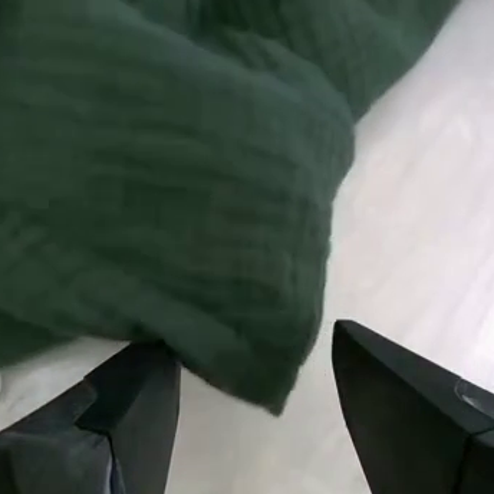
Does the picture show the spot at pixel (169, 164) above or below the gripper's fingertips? above
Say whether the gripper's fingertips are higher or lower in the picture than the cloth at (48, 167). lower
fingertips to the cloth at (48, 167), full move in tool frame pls 4.7 centimeters to the left / 4.0 centimeters up / 0.6 centimeters forward
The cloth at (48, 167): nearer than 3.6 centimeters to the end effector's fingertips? no
